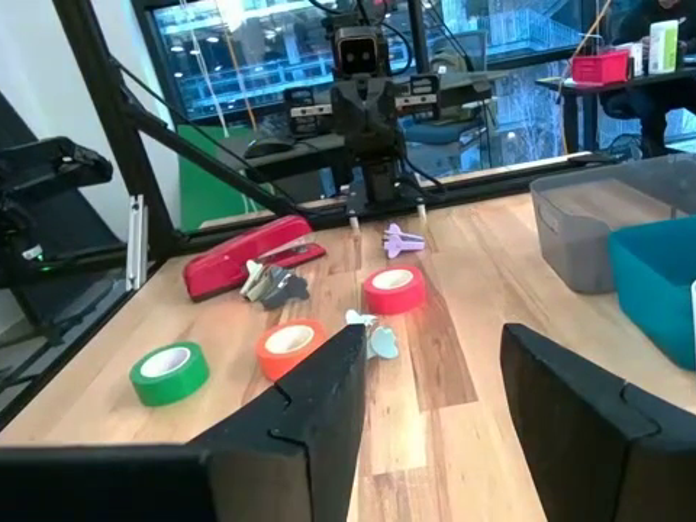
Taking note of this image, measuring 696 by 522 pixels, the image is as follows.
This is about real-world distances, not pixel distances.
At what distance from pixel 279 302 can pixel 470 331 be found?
0.758 feet

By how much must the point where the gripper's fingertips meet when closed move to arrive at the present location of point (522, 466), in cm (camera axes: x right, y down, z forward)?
(8.5, 10.7, 16.7)

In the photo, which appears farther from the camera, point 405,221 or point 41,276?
point 41,276

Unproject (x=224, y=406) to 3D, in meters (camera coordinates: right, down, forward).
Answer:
(-0.101, 0.121, 0.397)

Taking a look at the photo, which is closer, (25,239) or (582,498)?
(582,498)

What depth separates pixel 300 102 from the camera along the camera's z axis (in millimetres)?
558

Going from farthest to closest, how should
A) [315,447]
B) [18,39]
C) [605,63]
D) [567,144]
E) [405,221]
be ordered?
[18,39]
[567,144]
[605,63]
[405,221]
[315,447]

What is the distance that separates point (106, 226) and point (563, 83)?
324.6 centimetres

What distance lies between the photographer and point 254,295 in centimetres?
56.9

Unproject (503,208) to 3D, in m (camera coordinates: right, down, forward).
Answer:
(0.239, -0.081, 0.691)

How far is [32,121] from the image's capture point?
126.77 inches

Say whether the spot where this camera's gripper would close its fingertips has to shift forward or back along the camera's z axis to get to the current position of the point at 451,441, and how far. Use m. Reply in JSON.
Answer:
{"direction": "forward", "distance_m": 0.197}

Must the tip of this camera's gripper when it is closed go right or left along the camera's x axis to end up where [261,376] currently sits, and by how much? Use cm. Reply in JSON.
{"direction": "left", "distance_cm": 9.7}

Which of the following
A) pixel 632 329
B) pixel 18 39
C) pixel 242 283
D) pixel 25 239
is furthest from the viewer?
pixel 18 39

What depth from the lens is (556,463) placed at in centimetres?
7.5

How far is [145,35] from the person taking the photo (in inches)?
141.39

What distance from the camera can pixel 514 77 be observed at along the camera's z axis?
3.437 metres

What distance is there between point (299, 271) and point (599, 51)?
232.6 cm

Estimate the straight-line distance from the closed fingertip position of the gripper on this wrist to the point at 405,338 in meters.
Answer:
0.326

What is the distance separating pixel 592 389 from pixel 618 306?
1.269ft

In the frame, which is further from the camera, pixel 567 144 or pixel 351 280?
pixel 567 144

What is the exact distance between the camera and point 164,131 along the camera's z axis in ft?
2.379

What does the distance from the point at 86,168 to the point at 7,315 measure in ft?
9.609

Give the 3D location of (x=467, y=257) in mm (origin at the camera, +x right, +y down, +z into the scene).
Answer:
(147, -4, 558)

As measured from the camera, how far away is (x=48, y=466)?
0.037 metres

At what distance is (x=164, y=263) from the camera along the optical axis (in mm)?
787

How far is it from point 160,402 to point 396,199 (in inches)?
18.37
